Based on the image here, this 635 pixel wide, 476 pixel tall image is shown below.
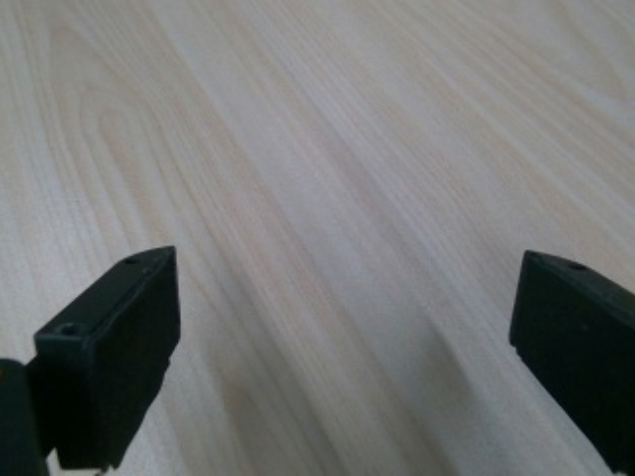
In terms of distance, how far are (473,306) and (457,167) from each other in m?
0.05

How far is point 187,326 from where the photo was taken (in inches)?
4.98

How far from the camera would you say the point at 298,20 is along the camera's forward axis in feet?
0.57

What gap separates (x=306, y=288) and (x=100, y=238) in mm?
69

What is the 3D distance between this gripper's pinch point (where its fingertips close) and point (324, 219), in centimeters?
3.1

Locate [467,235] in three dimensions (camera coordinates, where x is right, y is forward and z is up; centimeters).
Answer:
(4.8, 14.0, 0.1)

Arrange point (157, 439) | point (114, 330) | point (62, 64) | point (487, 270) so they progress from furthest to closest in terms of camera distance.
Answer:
point (62, 64)
point (487, 270)
point (157, 439)
point (114, 330)

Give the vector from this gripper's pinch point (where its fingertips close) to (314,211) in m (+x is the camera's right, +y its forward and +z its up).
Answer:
(-0.006, 0.029, 0.015)

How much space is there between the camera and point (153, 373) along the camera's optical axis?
7.8cm

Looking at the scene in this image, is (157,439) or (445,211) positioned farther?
(445,211)

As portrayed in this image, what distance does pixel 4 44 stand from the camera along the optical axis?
16.8cm

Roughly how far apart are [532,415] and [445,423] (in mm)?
24

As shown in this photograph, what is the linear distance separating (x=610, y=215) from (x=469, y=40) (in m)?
0.08

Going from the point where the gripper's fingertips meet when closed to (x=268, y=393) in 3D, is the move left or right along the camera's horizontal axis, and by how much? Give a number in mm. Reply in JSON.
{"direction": "left", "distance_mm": 19}

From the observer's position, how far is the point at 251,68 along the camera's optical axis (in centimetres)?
16.5

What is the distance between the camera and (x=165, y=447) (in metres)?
0.11

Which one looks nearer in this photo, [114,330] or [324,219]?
[114,330]

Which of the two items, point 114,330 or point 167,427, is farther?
point 167,427

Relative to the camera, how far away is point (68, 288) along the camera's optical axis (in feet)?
0.43

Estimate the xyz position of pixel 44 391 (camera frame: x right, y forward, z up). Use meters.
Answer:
(-0.039, 0.060, -0.022)

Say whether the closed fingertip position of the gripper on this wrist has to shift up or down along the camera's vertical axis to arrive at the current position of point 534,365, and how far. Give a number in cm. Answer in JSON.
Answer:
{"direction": "down", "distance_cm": 2.0}

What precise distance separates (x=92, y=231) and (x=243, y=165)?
5.4 centimetres

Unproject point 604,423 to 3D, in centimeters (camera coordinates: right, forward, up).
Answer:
(4.8, 7.3, -3.1)

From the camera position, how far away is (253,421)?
0.383 ft

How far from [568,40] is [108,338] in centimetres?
19.4

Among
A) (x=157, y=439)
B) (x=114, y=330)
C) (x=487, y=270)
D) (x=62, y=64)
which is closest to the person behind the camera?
(x=114, y=330)

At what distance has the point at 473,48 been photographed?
170mm
